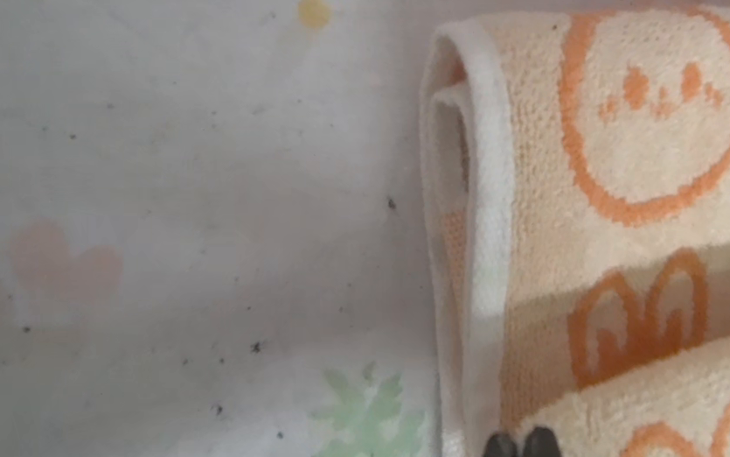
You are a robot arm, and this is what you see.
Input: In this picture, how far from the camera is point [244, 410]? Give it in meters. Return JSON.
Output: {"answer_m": 0.129}
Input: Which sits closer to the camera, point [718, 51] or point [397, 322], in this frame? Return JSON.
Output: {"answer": "point [718, 51]"}
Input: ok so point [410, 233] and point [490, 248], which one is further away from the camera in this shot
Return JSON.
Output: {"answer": "point [410, 233]"}
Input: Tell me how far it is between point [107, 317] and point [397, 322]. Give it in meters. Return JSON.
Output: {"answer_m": 0.051}
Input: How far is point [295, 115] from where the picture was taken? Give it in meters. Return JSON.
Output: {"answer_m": 0.120}
